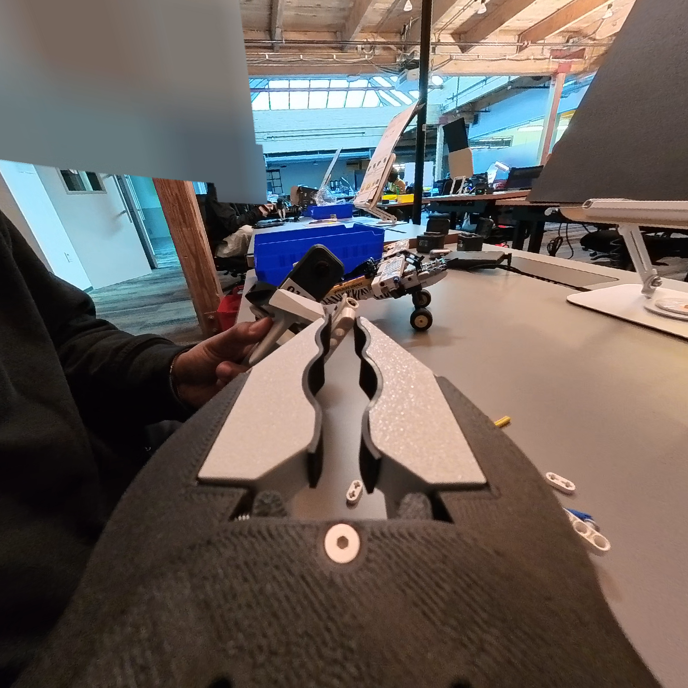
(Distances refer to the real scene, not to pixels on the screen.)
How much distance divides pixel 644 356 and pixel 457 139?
116.46 inches

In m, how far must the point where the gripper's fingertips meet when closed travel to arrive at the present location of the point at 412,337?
0.256

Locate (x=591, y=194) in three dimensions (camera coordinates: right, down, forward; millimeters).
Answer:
(345, -208, 403)

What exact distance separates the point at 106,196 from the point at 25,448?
528.6cm

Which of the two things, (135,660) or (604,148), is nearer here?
(135,660)

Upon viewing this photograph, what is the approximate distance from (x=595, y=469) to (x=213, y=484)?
0.245m

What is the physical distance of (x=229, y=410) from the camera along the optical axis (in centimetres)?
8.1

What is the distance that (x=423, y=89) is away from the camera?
148.5 centimetres

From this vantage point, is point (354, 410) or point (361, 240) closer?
point (354, 410)

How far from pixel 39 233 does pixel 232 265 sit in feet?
7.909

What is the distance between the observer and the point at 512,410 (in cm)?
25.1

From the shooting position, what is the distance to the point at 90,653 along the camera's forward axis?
39mm

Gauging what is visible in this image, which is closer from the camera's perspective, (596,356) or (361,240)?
(596,356)

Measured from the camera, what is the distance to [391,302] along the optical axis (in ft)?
1.695

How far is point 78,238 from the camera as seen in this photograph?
11.987 feet

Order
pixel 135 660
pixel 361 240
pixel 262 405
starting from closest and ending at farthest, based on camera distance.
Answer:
pixel 135 660, pixel 262 405, pixel 361 240

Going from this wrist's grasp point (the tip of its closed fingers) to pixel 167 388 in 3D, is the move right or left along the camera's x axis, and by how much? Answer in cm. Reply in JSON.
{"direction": "left", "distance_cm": 18.0}

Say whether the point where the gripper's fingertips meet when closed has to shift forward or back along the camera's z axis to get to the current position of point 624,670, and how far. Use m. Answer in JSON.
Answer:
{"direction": "back", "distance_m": 0.113}

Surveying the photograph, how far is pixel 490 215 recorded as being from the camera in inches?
99.48

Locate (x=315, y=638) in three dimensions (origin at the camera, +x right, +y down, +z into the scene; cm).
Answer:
(-0.4, 4.1, 4.0)

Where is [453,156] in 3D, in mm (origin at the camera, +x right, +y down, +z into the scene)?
(1003, -1722, 2645)

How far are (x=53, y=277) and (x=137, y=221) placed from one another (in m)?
5.221

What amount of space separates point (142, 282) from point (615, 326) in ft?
16.300

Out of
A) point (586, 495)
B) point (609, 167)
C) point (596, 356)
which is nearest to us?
point (586, 495)

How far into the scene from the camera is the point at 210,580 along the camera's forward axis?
45mm

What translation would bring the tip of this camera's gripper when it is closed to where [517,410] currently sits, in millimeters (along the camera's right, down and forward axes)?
(151, 72, 100)

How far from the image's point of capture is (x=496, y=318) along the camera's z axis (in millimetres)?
423
